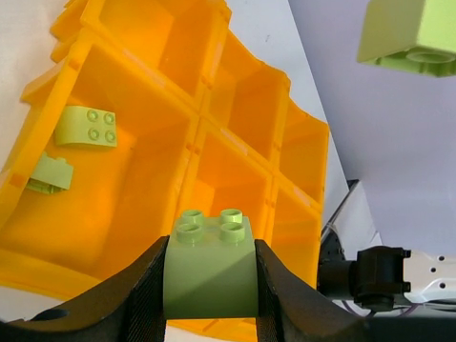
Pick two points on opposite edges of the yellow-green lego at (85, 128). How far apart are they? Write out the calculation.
Physical size: about 3.1 cm
Endpoints: (85, 144), (86, 108)
Size in pixels = sqrt((86 - 85)^2 + (144 - 108)^2) = 36 px
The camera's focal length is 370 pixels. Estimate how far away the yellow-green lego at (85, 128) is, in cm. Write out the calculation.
Distance = focal length * physical size / size in pixels = 370 * 3.1 / 36 = 31.9 cm
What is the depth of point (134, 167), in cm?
35.2
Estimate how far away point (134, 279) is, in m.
0.100
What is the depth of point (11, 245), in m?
0.271
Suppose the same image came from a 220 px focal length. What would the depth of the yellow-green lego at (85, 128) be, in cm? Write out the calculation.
Distance = focal length * physical size / size in pixels = 220 * 3.1 / 36 = 18.9 cm
